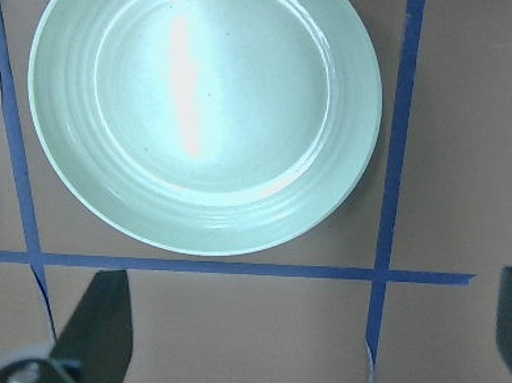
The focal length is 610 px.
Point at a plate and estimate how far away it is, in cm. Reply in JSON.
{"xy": [204, 83], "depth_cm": 35.7}
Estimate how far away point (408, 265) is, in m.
0.411
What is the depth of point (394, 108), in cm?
36.4
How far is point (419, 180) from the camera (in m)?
0.383
